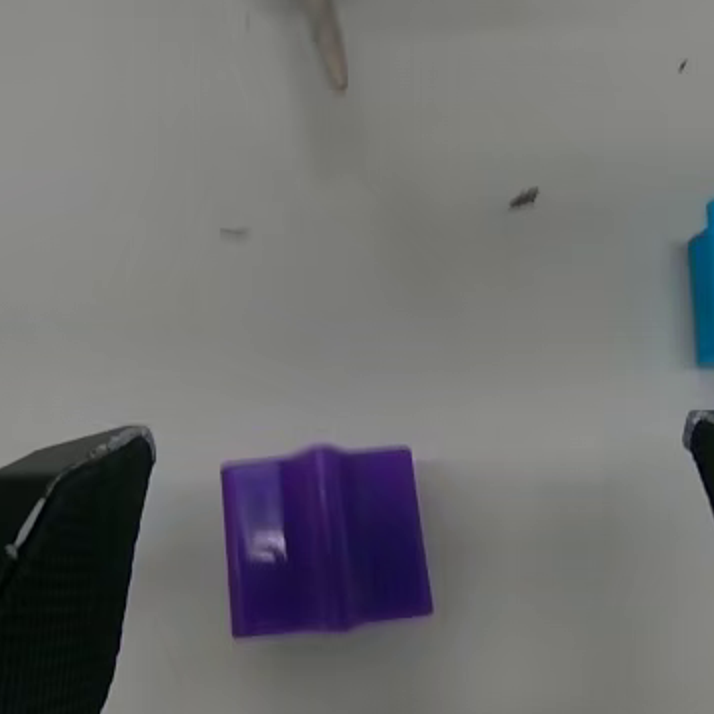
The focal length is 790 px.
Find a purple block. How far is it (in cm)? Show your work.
Location: (323, 535)
Edge pixels: (226, 549), (421, 529)
Apparent size = √((421 − 226)² + (549 − 529)²) = 196 px
Actual size ≈ 3.0 cm
Distance = focal length × actual size ÷ apparent size = 790 × 3.0 ÷ 196 = 12.1 cm
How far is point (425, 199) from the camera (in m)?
0.18
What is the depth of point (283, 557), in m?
0.12
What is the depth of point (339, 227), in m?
0.17
